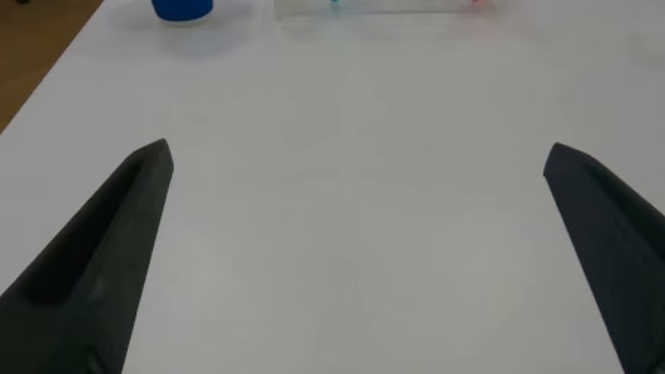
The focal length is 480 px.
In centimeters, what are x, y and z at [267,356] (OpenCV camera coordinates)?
(-3.2, 8.3, 23.6)

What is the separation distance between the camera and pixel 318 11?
50.2 cm

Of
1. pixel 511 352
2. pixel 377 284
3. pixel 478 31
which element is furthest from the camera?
pixel 478 31

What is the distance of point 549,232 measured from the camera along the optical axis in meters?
0.291

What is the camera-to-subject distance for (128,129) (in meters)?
0.359

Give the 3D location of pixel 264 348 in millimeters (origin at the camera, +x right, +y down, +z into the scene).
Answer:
(-34, 80, 239)

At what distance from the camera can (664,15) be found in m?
0.499

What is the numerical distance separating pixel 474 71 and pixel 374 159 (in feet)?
0.490

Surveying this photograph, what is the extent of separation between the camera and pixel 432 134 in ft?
1.173

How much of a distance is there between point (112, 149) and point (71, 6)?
7.422 feet

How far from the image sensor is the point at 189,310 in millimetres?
252

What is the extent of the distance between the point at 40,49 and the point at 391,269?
2107 mm

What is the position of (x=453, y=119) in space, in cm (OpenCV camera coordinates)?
(9.3, -5.2, 37.0)

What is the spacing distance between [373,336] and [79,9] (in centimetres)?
241.2

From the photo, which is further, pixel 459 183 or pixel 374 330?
pixel 459 183

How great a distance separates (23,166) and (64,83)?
10.5 centimetres

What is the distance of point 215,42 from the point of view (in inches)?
17.89

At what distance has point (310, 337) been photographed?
0.797 ft

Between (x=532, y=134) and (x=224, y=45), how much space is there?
283 mm

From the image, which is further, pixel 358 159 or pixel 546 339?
pixel 358 159

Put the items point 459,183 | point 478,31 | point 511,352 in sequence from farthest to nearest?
point 478,31, point 459,183, point 511,352

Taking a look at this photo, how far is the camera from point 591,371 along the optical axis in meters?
0.232

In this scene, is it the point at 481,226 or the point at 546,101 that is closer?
the point at 481,226
